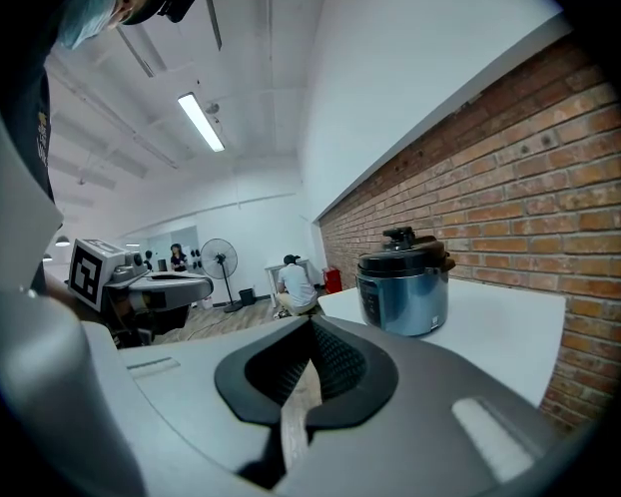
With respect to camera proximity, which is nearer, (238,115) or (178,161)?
(238,115)

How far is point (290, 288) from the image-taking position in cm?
192.5

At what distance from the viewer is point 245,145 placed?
2588mm

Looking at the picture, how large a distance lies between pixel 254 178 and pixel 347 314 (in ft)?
10.726

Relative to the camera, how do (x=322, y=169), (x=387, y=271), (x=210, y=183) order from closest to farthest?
(x=387, y=271)
(x=322, y=169)
(x=210, y=183)

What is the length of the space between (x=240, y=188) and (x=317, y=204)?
1855 millimetres

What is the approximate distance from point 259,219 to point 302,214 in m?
0.895

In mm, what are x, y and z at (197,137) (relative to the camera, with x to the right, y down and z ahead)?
(-2144, -2082, 2027)

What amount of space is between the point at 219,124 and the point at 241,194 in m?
1.415

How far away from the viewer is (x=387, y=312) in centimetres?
31.8

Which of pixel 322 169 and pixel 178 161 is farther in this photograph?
pixel 178 161

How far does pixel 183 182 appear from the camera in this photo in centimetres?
269.8

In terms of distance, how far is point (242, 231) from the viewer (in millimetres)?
2930

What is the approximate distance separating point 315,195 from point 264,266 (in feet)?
5.781

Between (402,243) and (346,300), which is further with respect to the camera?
(346,300)

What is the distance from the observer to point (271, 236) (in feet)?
9.872

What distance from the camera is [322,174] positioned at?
5.626 ft

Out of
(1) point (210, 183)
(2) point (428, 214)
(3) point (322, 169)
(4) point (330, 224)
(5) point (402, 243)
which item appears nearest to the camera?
(5) point (402, 243)

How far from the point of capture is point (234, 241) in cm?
291.2

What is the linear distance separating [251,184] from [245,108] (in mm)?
1497

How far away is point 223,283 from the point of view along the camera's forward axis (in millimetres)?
2927

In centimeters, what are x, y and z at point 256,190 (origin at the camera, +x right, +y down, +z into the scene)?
(-114.9, -122.8, 294.8)

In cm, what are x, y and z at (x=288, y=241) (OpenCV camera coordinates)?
(-45.9, -15.3, 305.7)
